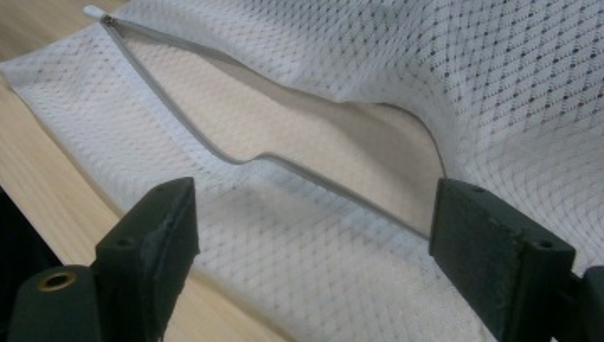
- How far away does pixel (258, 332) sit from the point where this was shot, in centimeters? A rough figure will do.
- 15 centimeters
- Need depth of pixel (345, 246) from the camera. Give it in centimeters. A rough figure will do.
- 17 centimeters
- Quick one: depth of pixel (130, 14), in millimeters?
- 269 millimeters
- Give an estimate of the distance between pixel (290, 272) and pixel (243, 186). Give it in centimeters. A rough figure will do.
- 5 centimeters
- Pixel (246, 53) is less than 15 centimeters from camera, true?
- no
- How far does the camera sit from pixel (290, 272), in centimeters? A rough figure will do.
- 16 centimeters
